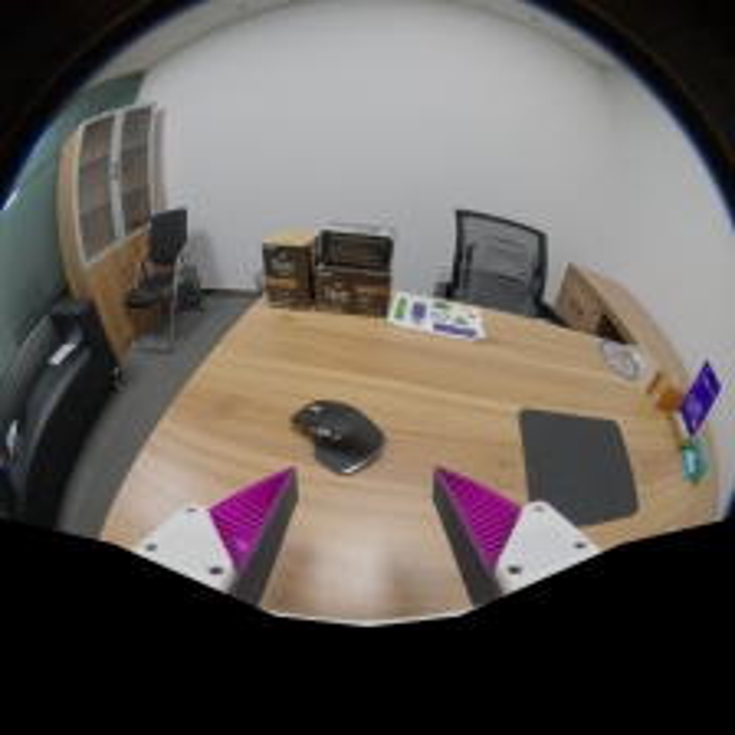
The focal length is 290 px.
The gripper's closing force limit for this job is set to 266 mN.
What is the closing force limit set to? 266 mN
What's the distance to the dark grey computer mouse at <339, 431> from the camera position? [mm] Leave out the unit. 323
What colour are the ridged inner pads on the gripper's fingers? The ridged pads are bright magenta.
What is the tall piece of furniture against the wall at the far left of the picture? It is a wooden cabinet with glass-panelled doors.
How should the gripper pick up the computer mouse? Grip it gently by its two sides, without pressing on its buttons or scroll wheel.
